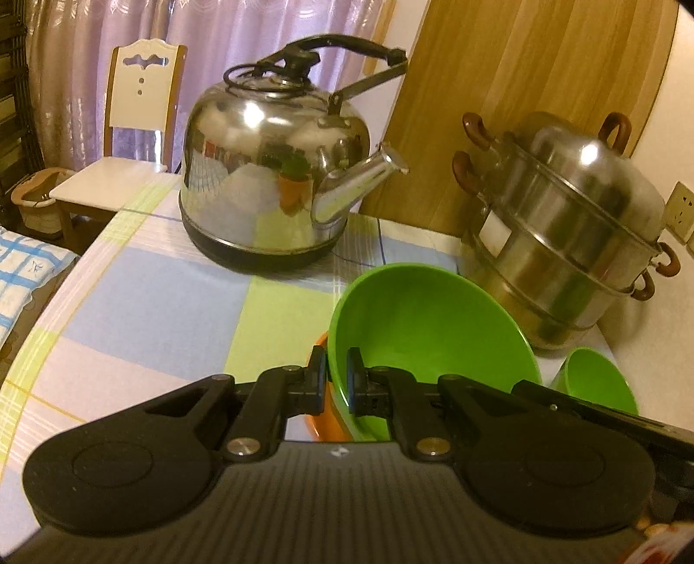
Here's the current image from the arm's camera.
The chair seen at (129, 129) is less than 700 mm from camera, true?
no
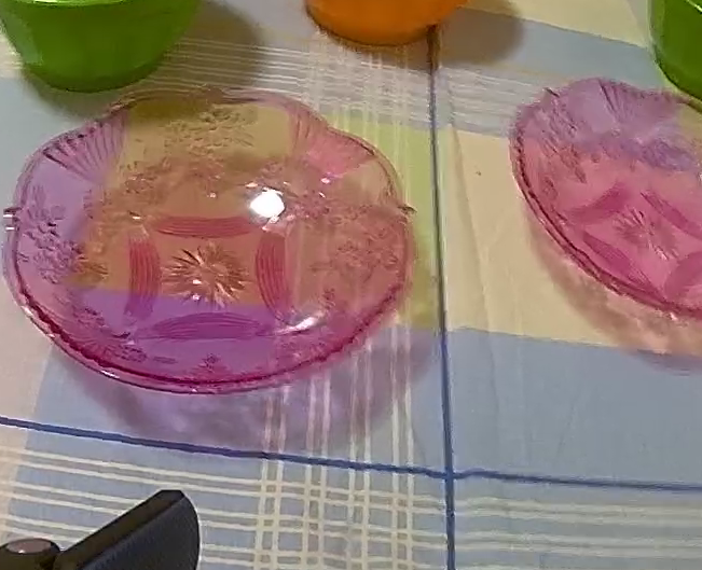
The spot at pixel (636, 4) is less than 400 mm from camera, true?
no
